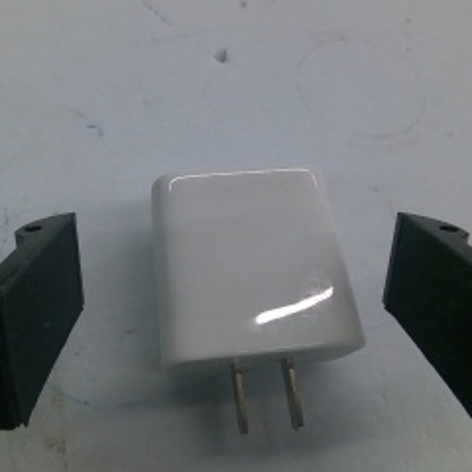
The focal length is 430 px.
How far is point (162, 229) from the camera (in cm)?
10.5
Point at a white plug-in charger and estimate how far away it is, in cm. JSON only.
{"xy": [252, 282], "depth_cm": 9.8}
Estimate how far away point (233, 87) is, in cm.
16.1
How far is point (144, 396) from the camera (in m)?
0.11
